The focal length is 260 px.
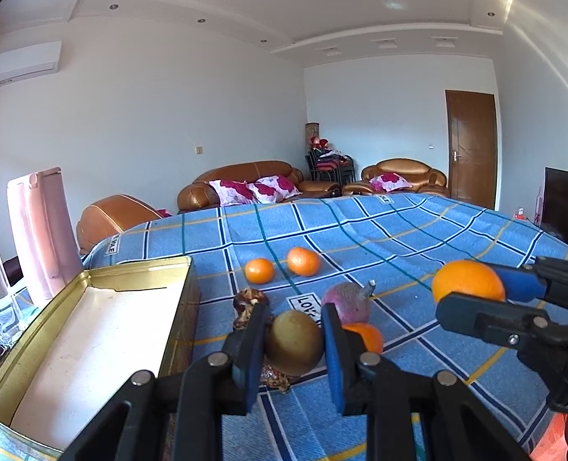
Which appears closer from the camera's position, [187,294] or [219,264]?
[187,294]

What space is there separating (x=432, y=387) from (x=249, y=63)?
4127 mm

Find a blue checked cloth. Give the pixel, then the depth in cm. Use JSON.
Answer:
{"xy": [405, 229], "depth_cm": 48.9}

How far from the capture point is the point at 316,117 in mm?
4496

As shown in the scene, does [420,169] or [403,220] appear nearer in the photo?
[403,220]

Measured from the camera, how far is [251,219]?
1.657 ft

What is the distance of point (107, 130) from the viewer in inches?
74.53

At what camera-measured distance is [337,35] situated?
116.31 inches

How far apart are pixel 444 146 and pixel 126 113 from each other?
173.77 inches

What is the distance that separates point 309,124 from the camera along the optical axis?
15.079 feet

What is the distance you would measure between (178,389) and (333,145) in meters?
4.771

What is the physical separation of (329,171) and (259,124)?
1.331 metres

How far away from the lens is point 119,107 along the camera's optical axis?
1938 mm

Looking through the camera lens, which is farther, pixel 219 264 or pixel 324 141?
pixel 324 141

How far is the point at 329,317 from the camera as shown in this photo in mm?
101

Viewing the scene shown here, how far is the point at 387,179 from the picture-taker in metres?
3.366

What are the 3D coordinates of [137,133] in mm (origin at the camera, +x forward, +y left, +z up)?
(2182, 1504, 1021)

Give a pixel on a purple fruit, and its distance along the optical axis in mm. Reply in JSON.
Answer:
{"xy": [344, 301], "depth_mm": 218}

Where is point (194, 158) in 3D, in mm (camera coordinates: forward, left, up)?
(2811, 1057, 859)
